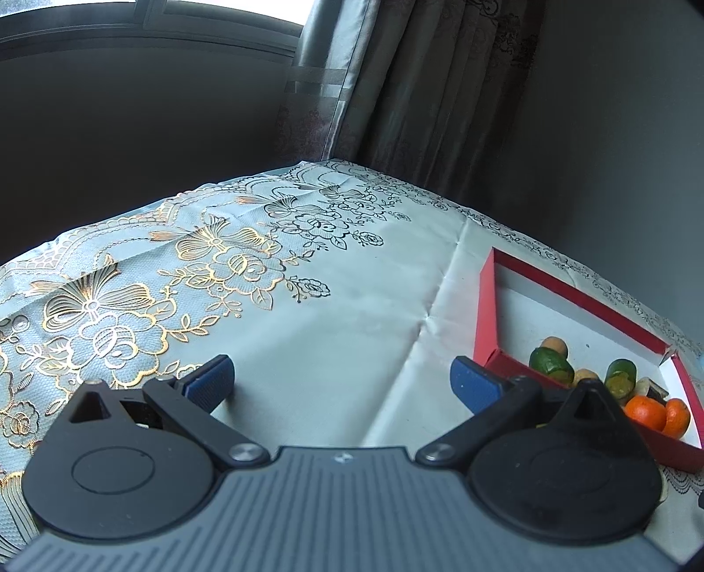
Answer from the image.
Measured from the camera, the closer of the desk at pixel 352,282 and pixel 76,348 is pixel 76,348.
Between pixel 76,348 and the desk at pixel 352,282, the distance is one hundred ninety-seven millimetres.
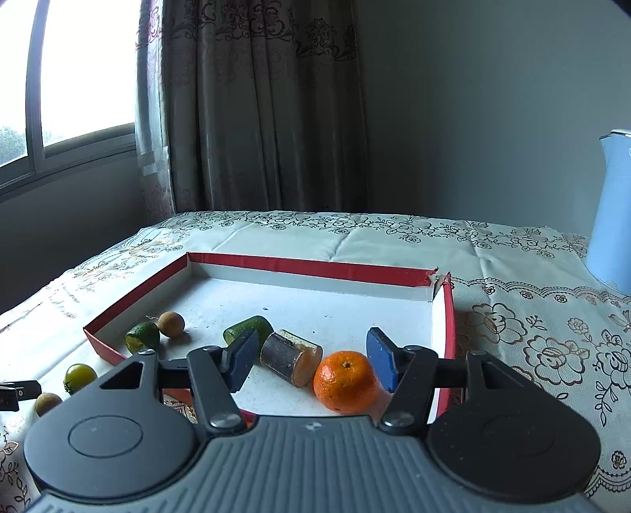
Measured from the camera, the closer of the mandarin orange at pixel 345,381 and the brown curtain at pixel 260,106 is the mandarin orange.
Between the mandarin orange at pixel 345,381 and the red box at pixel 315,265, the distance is one hundred sixty-one millimetres.
